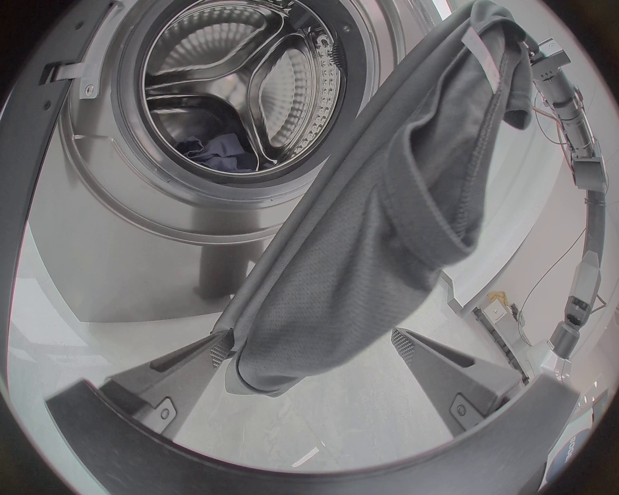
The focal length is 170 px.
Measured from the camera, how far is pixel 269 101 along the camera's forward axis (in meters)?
0.351

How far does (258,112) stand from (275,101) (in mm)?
61

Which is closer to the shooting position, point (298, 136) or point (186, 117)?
point (186, 117)

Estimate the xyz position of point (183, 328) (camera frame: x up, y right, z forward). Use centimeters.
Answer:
(-18.1, -27.7, 29.2)

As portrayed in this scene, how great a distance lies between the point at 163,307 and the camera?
0.251m

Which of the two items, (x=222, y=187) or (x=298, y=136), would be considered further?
(x=298, y=136)

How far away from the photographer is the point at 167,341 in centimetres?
25.2

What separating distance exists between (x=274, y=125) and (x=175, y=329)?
0.580 meters

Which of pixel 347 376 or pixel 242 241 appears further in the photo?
pixel 347 376

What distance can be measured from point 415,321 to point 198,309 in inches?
40.08

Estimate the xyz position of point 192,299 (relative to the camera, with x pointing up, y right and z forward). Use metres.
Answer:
(-0.105, -0.231, 0.282)

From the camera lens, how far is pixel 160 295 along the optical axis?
228 millimetres

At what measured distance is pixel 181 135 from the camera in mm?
305

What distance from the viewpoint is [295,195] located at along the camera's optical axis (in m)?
0.262

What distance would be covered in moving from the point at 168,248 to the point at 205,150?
19.2 centimetres

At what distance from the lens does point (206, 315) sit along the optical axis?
34.3cm

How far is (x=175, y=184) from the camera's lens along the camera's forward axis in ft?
0.498
